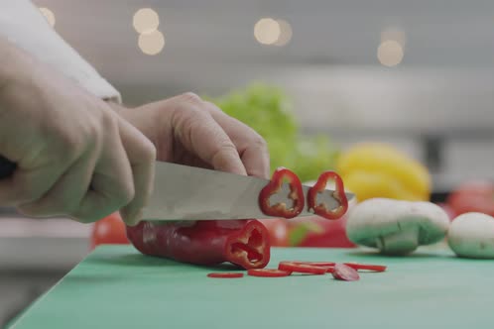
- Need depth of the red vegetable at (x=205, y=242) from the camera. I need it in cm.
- 96.3 centimetres
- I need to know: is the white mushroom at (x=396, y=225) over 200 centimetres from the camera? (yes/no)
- No
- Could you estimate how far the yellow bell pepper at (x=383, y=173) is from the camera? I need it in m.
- 1.419 metres
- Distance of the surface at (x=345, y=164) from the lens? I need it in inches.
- 57.3 inches
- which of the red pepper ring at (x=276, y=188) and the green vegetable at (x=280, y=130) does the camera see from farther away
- The green vegetable
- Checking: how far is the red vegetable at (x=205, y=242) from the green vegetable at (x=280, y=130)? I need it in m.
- 0.447 metres
